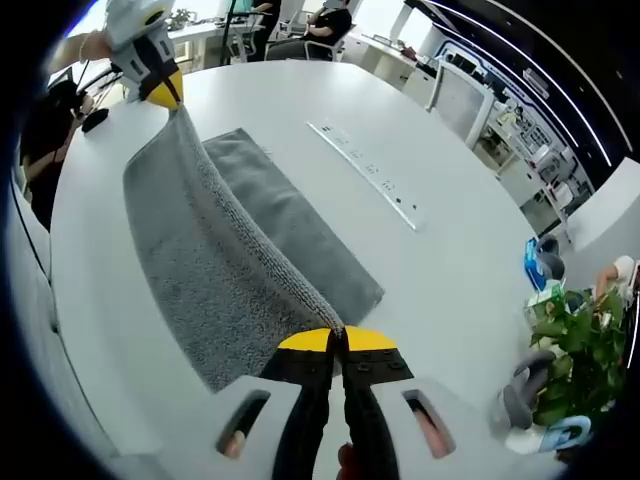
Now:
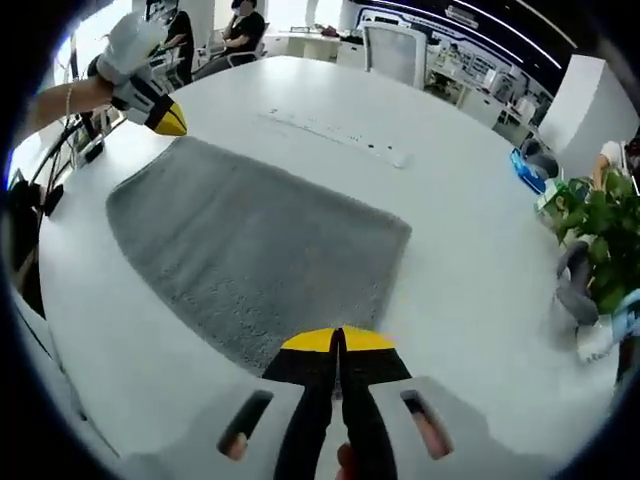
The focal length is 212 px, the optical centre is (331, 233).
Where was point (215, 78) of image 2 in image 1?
[279, 65]
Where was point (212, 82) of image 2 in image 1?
[276, 68]
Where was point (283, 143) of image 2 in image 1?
[321, 168]
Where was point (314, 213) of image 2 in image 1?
[322, 251]
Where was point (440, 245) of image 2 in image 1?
[416, 314]
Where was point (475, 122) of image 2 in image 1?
[507, 198]
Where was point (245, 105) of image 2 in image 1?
[301, 110]
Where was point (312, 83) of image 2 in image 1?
[371, 108]
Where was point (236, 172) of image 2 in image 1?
[270, 184]
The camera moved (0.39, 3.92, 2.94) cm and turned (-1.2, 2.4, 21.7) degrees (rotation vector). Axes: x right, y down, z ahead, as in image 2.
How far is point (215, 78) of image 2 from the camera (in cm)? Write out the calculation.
Match in image 1: (279, 65)
Lens distortion: too large to triangulate
Depth ≈ 48.4 cm
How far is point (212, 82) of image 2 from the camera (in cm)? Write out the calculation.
Match in image 1: (276, 68)
Lens distortion: too large to triangulate
Depth ≈ 45.8 cm
